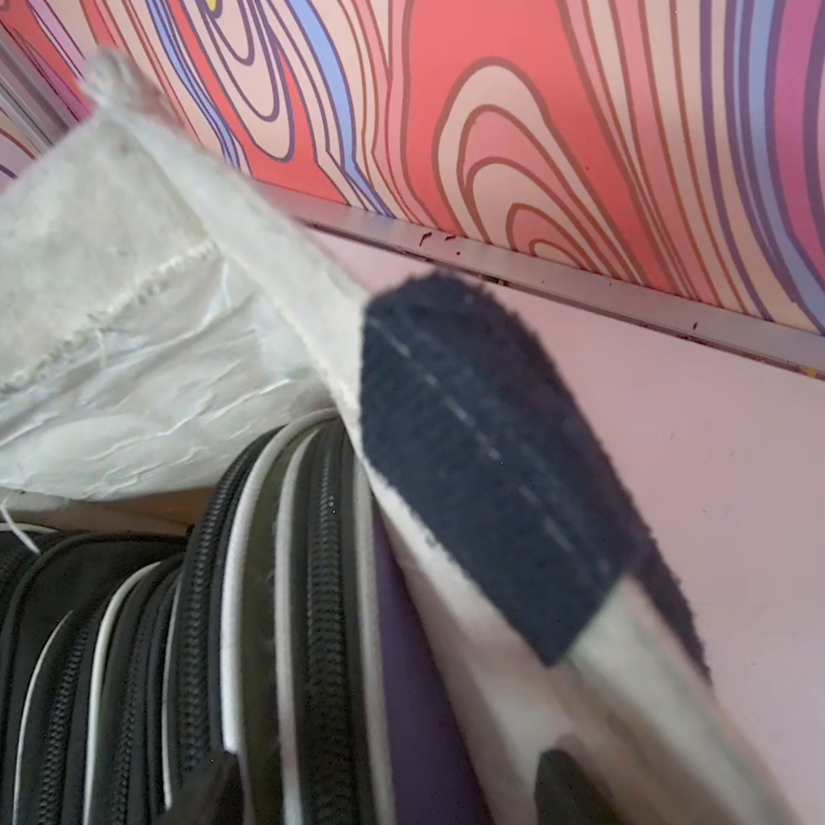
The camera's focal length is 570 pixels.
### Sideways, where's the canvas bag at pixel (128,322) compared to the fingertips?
6.1 centimeters to the left

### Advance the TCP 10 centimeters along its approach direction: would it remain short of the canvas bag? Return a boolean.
false

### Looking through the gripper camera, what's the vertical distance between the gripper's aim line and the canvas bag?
5.6 centimeters up

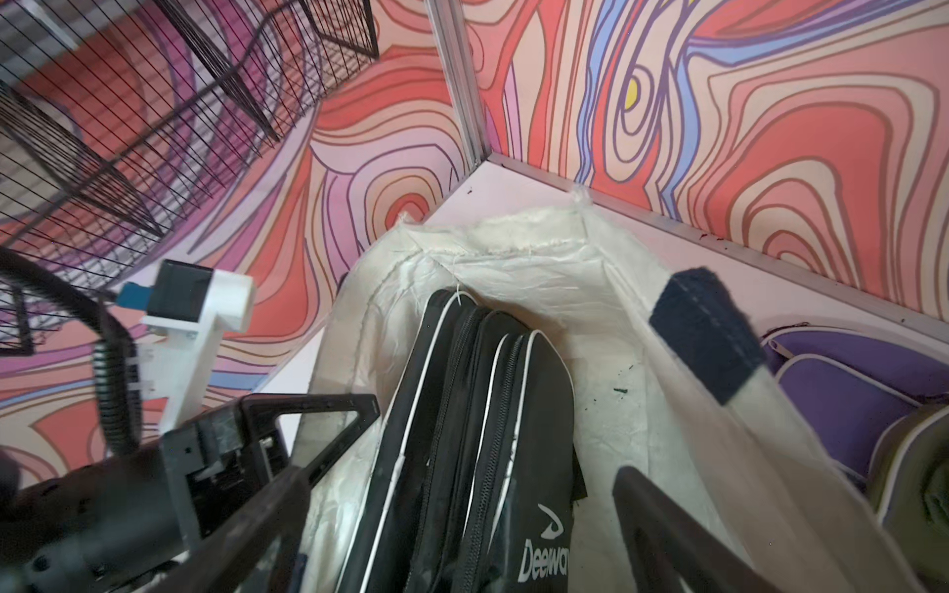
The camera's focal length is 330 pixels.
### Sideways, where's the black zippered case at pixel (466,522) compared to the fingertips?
0.4 centimeters to the right

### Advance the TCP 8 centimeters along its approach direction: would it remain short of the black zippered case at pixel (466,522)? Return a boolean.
false

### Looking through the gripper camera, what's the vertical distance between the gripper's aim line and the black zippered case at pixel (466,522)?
11.5 centimeters down

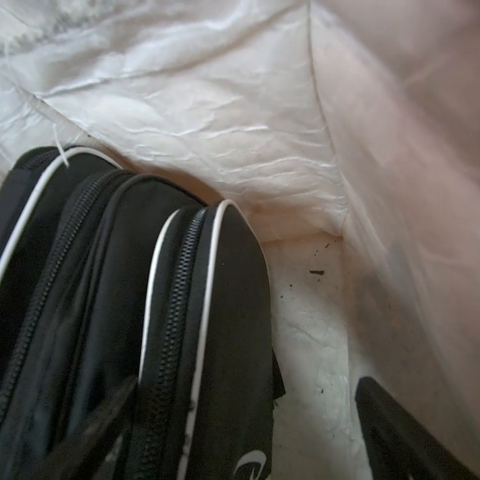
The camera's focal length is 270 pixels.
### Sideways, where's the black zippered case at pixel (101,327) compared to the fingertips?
5.5 centimeters to the left

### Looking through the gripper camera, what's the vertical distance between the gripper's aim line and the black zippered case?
1.5 centimeters up

